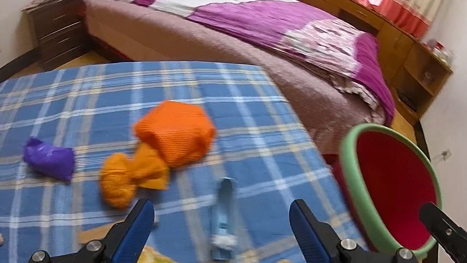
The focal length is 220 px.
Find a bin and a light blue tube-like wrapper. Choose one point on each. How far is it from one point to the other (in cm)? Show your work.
Bin: at (399, 186), depth ~ 33.5 cm
Light blue tube-like wrapper: at (225, 218), depth ~ 19.8 cm
Gap in the image plane ~ 36.5 cm
Depth gap = 33.5 - 19.8 = 13.7 cm
Straight-line distance = sqrt(gap in the image plane**2 + depth gap**2) = sqrt(36.5**2 + 13.7**2) = 39.0 cm
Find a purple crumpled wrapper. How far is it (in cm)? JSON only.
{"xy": [49, 158], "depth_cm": 17.1}
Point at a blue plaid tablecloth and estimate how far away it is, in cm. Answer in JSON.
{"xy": [51, 95], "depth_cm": 25.7}
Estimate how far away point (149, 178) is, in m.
0.190
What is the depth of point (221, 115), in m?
0.296
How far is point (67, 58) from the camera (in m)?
1.212
